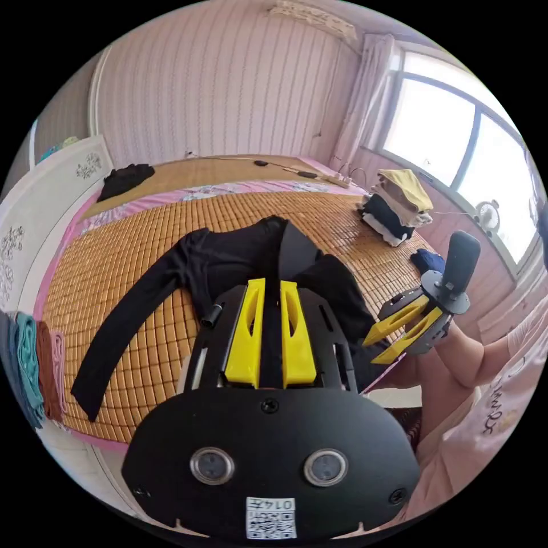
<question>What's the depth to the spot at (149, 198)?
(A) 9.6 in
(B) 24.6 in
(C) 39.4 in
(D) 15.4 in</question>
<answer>B</answer>
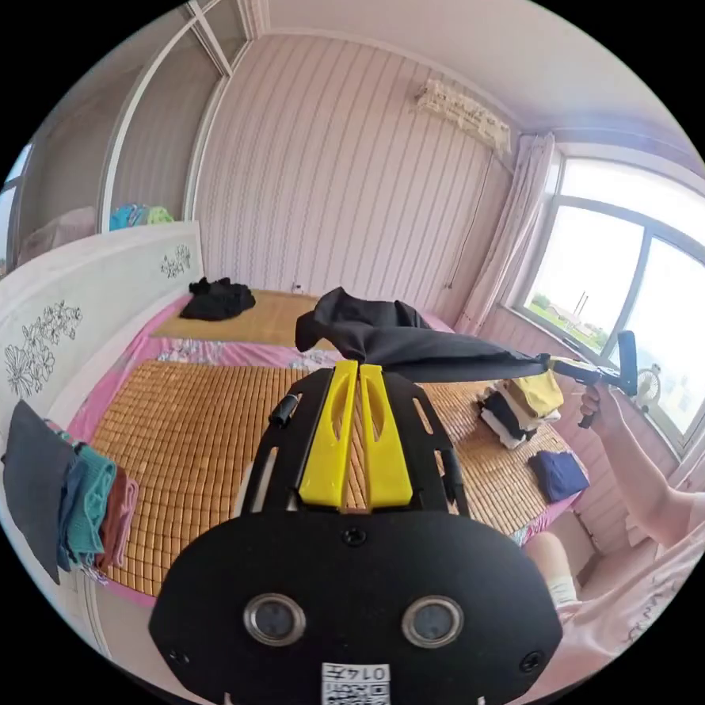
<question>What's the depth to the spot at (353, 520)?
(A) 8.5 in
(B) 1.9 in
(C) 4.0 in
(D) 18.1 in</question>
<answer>B</answer>
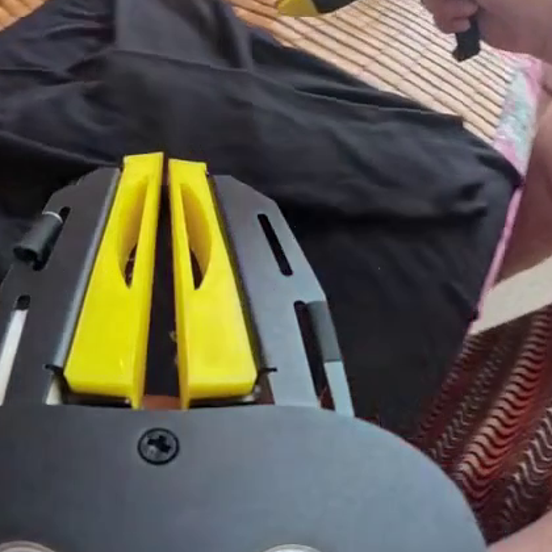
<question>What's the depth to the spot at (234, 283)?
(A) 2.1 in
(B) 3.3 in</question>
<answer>B</answer>
